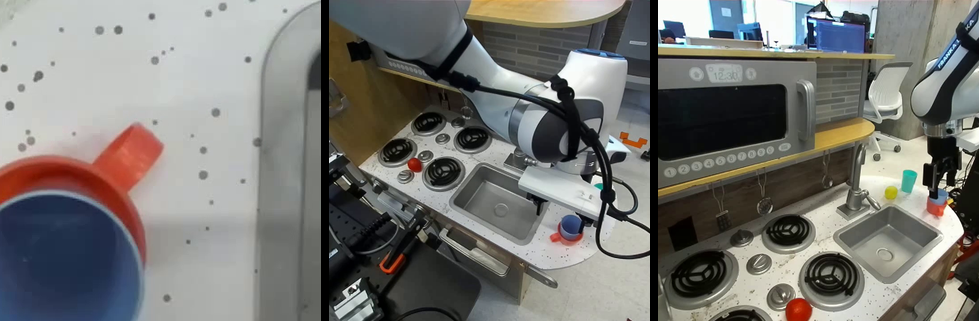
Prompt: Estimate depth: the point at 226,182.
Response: Roughly 25.5 centimetres

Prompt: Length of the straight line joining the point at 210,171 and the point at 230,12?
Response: Roughly 5.6 centimetres

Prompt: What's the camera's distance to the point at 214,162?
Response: Roughly 25.4 centimetres

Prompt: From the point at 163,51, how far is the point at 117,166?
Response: Roughly 4.4 centimetres

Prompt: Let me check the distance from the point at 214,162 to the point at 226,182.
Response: Roughly 0.9 centimetres

